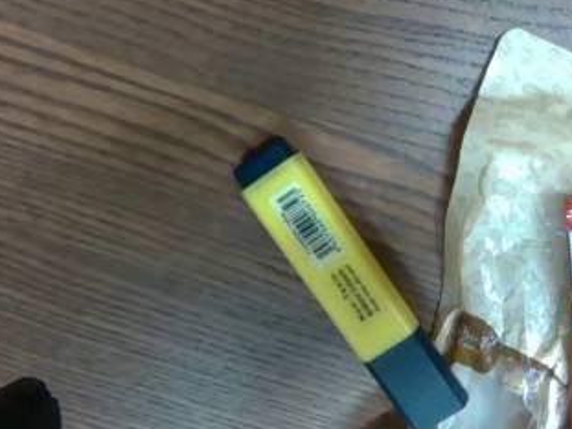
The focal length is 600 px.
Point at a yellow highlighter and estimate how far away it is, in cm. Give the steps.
Pixel: (287, 197)
Edges: (256, 151), (442, 420)
Span in pixels = √((442 - 256)² + (420 - 151)²) = 327 px
Physical span ≈ 11.7 cm
Depth = focal length × physical span / span in pixels = 600 × 11.7 / 327 = 21.5 cm
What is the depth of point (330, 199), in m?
0.210
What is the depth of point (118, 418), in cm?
23.8
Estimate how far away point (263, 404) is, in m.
0.238
